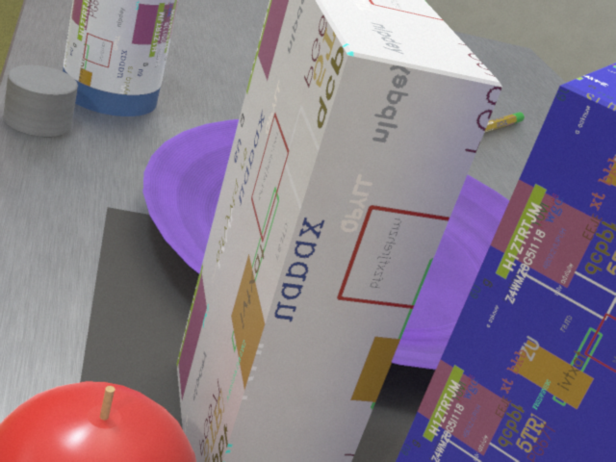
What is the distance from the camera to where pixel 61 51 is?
621mm

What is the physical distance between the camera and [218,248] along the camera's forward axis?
1.043ft

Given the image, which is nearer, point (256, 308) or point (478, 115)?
point (478, 115)

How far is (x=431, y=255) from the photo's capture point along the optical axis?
24.2cm

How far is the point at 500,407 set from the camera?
0.222 meters

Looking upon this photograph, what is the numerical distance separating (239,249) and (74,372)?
10.5 cm

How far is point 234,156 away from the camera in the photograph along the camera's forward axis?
31.4 centimetres

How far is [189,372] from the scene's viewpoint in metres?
0.340

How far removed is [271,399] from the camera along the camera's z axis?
0.260m

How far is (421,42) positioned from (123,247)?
9.46 inches

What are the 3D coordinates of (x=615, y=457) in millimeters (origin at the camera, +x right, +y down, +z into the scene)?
(71, 52, 208)

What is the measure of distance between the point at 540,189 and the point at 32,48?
1.607ft

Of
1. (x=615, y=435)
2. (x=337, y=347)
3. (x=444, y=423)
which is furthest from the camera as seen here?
(x=337, y=347)

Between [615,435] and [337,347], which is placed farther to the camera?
[337,347]

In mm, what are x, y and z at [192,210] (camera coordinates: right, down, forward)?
(-58, -10, 456)

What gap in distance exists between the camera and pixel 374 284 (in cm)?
24.4

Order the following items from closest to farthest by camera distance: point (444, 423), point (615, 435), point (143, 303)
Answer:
1. point (615, 435)
2. point (444, 423)
3. point (143, 303)

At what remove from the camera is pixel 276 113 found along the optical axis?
0.868 feet

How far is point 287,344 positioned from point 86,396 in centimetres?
5.9

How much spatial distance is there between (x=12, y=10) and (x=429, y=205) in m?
2.470

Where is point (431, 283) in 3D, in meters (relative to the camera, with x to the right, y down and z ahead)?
(0.065, 0.028, 0.475)

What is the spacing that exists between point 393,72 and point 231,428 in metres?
0.117
